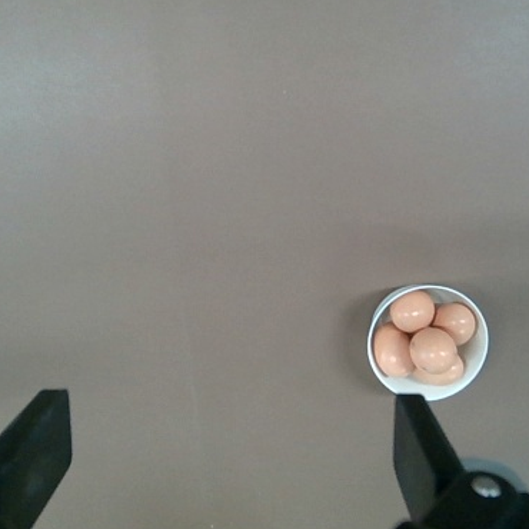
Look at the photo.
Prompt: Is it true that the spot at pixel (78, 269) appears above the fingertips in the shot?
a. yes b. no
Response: a

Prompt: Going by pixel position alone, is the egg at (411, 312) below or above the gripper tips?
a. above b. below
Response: a

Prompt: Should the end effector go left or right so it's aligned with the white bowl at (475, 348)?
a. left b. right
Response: b

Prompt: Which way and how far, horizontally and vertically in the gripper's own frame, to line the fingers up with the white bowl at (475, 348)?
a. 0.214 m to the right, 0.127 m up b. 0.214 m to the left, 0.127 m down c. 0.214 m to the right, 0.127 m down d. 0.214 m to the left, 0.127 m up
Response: c

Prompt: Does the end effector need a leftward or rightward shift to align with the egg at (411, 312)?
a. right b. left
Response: a

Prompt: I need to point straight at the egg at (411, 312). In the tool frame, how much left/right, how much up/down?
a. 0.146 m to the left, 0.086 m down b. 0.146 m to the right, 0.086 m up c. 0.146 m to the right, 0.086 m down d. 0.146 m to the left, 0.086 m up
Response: c

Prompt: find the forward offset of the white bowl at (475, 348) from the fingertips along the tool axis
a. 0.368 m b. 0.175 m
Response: a

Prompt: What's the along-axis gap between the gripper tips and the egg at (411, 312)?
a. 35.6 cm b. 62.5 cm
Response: a

